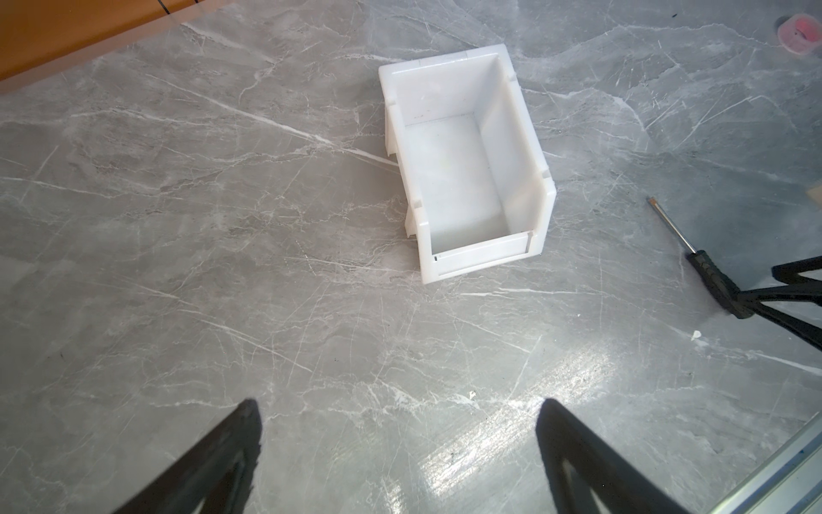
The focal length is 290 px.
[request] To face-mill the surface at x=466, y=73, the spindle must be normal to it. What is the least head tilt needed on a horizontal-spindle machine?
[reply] 0°
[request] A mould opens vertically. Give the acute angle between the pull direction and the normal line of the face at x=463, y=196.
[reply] 0°
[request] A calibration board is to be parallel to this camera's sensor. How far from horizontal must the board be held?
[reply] 12°
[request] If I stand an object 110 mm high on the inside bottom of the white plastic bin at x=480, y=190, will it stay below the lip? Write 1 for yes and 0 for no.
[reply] 0
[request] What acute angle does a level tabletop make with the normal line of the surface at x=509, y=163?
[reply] 1°
